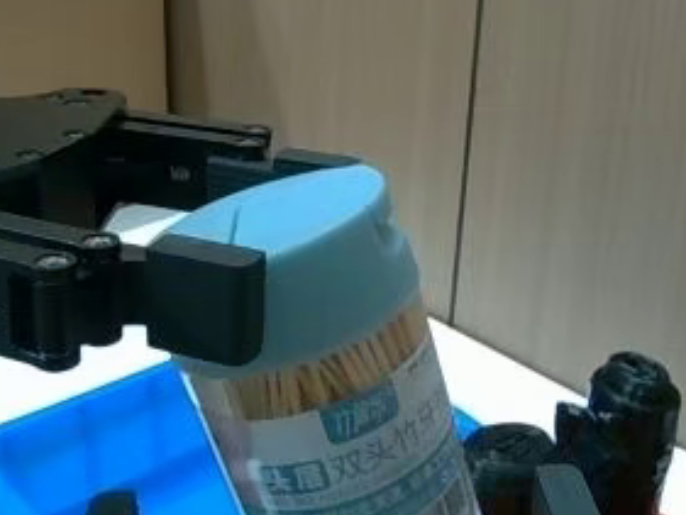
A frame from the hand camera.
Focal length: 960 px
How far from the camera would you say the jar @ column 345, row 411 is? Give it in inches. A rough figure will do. About 7 in.
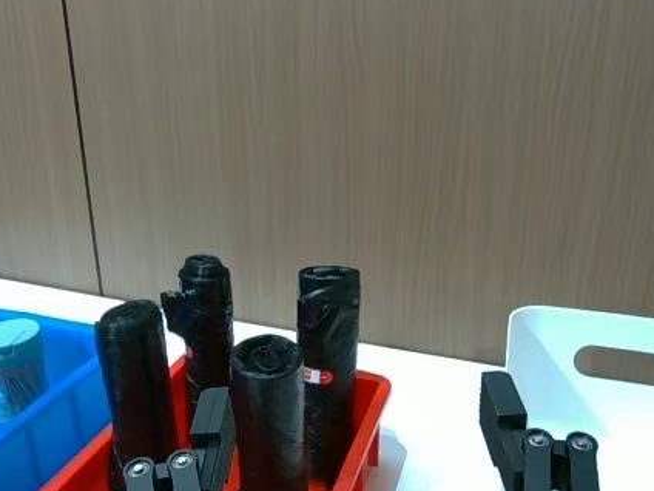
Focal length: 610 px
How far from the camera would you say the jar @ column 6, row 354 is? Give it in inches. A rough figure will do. About 20 in.
